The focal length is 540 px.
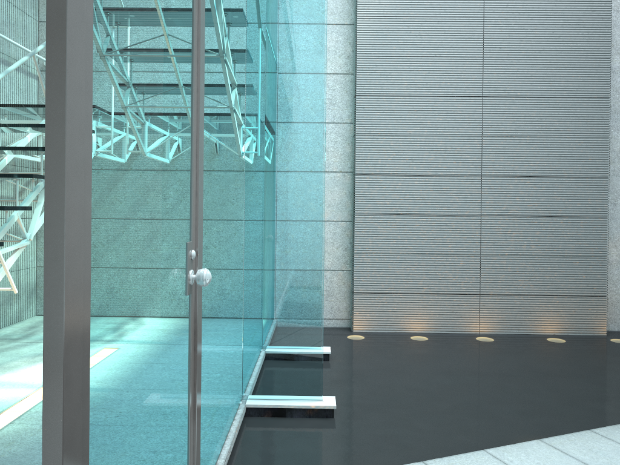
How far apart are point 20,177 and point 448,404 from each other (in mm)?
2377

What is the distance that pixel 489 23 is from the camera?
13.8ft

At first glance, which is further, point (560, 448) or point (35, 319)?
point (35, 319)

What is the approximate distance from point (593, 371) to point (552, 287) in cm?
104

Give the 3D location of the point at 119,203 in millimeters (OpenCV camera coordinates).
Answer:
(-334, -19, 941)

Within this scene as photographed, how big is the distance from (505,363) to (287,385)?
1610 mm

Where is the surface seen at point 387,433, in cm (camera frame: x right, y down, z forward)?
(33, 94, 230)

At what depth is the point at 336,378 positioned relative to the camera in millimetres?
3051

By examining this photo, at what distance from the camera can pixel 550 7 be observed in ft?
13.7

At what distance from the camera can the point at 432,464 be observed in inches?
74.9

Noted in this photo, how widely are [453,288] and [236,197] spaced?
250cm

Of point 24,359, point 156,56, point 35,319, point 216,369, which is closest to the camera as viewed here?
point 156,56

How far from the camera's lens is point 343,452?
212cm

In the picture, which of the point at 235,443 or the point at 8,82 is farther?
the point at 8,82

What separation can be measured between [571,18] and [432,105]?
1.27 meters

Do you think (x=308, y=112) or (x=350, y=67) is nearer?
(x=308, y=112)

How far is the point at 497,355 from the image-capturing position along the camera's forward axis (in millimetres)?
3583

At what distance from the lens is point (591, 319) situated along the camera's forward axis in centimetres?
420

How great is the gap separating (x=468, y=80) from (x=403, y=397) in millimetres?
2584

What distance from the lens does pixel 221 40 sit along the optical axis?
188 centimetres

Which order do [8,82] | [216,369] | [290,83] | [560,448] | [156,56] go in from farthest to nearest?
[8,82] > [290,83] > [560,448] > [216,369] > [156,56]

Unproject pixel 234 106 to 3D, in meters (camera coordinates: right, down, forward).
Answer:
(-0.31, -0.44, 2.18)

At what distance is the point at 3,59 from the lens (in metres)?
3.93
